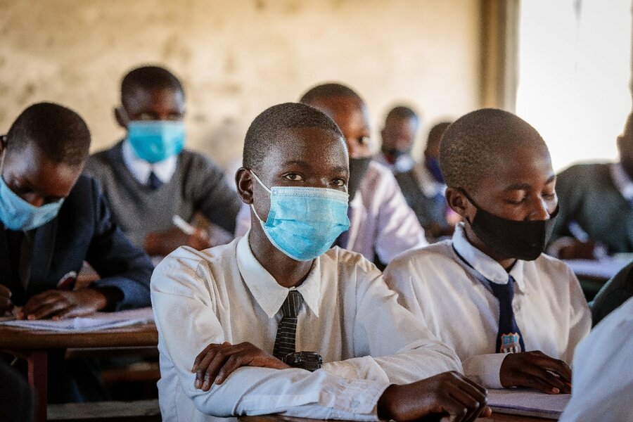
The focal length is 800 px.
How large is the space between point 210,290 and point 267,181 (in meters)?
0.30

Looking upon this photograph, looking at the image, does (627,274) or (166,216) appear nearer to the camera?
(627,274)

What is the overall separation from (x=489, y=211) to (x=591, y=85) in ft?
17.1

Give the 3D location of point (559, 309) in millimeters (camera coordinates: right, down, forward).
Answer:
(672, 271, 2215)

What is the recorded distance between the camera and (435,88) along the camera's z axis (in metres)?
7.50

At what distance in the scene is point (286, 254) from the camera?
1.94m

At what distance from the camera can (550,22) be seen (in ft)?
23.5

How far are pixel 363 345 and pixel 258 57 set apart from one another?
187 inches

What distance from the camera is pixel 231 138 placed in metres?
6.24

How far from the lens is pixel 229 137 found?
20.5 feet

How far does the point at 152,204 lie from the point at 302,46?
2802mm

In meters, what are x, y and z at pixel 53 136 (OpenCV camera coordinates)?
(-0.82, -0.24, 2.52)

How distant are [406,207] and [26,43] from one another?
326 cm

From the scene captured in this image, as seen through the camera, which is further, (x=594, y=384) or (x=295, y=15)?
(x=295, y=15)

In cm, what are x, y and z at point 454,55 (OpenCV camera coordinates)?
(131, -147, 761)

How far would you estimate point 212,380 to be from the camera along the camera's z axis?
5.10ft

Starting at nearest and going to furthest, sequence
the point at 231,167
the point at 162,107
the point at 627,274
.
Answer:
the point at 627,274 < the point at 162,107 < the point at 231,167

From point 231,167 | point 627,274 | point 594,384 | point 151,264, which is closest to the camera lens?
point 594,384

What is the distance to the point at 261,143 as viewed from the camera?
6.39 feet

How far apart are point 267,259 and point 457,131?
29.9 inches

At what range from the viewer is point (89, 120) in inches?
223

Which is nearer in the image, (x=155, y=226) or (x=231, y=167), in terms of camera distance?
(x=155, y=226)

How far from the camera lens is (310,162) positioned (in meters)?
1.87
